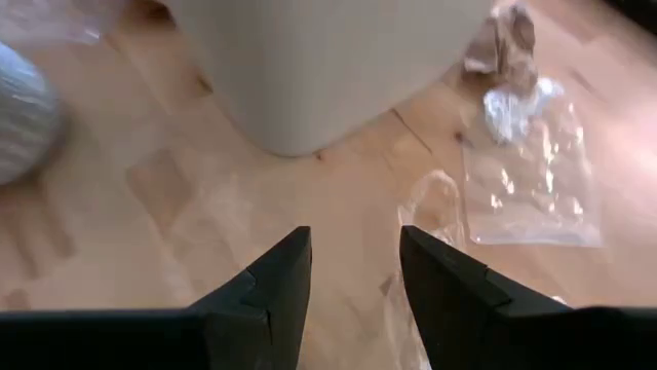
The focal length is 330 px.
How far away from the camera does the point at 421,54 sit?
7.83 inches

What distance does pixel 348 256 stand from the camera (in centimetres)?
20.2

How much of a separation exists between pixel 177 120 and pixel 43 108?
7.5 cm

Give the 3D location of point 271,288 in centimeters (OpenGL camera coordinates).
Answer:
(-1.1, -2.0, -6.5)

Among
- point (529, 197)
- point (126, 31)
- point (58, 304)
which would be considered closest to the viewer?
point (58, 304)

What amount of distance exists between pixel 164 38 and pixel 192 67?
0.127 ft

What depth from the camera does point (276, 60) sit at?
13.9cm

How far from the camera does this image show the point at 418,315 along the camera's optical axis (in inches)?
3.58

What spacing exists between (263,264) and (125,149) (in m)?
0.20

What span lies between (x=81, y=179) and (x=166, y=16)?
0.15 metres

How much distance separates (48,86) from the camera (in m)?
0.21

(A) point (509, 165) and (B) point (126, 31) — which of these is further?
(B) point (126, 31)

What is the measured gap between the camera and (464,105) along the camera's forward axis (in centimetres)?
24.7

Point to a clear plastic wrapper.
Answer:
[529,170]

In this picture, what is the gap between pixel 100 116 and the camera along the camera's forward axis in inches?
9.19

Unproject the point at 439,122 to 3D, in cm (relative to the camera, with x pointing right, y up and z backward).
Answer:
(8.1, 4.6, -24.0)

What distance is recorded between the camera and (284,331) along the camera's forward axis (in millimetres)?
66

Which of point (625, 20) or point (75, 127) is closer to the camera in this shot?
point (75, 127)
